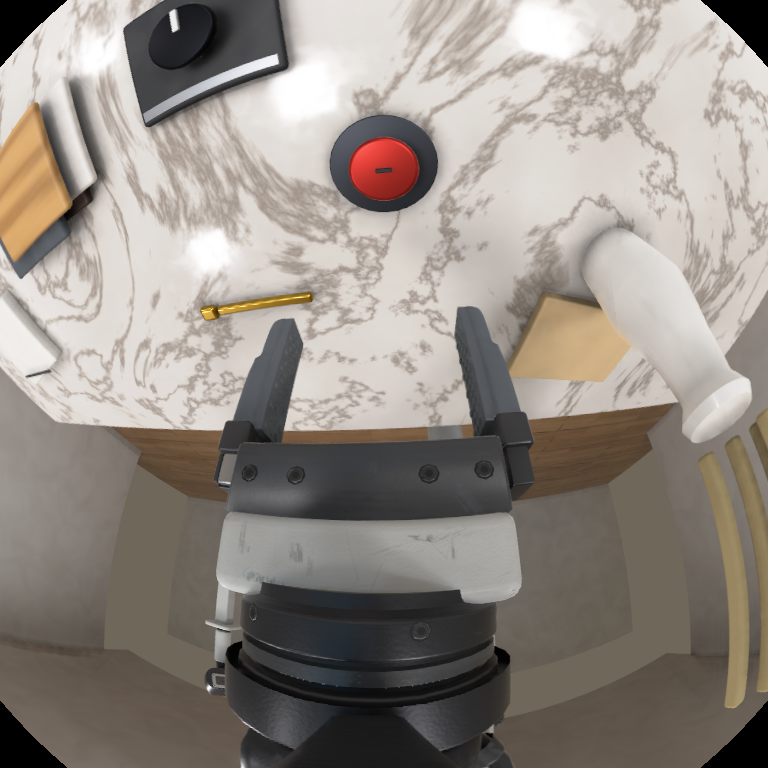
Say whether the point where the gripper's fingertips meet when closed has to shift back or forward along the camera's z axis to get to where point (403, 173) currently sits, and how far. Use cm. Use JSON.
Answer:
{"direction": "forward", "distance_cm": 8.1}

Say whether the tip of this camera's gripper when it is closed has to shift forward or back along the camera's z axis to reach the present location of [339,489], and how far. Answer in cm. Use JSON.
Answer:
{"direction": "back", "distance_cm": 6.3}

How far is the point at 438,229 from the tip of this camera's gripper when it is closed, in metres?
0.22

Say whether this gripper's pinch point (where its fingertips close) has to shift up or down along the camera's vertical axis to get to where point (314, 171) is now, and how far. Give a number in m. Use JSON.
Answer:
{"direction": "up", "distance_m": 0.180}

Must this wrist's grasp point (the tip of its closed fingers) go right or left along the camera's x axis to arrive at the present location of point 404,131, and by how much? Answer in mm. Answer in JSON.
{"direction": "right", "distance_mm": 21}

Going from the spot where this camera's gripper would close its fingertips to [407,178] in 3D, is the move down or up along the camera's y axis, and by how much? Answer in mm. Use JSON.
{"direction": "up", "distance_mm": 148}

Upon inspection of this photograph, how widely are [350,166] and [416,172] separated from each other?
0.06m

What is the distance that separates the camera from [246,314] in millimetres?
375

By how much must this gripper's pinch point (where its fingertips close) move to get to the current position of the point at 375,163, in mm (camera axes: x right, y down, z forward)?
(-3, -157, 74)

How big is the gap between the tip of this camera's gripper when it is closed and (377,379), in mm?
360

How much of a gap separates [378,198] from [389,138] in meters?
0.06

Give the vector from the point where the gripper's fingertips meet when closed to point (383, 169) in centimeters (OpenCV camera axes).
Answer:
(0.3, -15.1, 7.6)

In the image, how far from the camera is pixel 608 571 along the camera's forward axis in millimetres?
3426

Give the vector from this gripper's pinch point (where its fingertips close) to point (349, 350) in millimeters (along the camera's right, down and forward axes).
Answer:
(-47, -23, 306)

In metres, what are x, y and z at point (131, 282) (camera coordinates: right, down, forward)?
(-0.367, -0.148, 0.309)

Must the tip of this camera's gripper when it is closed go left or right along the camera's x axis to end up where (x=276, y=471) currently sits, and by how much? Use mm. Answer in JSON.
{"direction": "left", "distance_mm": 23}

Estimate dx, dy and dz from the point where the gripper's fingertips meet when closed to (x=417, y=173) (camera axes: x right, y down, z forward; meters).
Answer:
(0.032, -0.152, 0.081)

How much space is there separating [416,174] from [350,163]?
56mm

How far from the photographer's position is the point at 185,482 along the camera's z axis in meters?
4.17

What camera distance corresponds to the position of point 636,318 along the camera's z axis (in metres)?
0.21
